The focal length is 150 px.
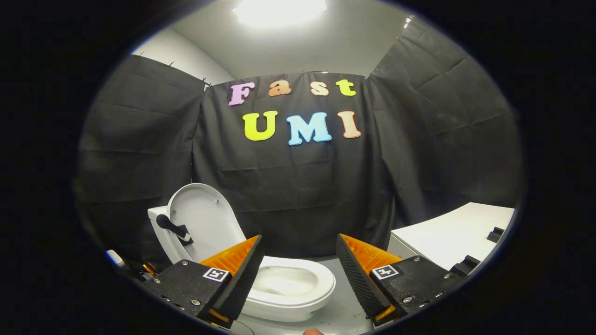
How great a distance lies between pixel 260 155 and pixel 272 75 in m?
1.12

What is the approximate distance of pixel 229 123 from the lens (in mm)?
1185

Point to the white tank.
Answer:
(158, 218)

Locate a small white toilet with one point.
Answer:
[284, 289]

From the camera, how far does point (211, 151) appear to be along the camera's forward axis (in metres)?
1.12

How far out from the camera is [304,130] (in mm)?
1244

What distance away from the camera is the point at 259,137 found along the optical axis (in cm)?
121.3

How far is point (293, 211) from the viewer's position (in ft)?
3.78

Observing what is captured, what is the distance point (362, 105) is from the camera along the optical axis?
4.266 feet

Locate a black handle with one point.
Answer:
(173, 228)

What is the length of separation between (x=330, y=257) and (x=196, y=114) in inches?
77.31

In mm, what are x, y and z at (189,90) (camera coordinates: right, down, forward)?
(-1190, -996, 1016)

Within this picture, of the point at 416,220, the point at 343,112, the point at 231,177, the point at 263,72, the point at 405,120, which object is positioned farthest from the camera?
the point at 263,72

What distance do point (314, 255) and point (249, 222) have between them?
2.091 feet

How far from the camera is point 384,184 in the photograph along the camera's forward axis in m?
1.08

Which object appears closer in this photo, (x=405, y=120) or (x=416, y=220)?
(x=416, y=220)

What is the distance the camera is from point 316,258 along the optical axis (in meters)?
1.10

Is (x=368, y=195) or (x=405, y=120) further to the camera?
(x=368, y=195)

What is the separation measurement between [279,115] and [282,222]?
1047 mm

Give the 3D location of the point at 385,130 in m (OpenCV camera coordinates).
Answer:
(0.670, -0.405, 1.057)
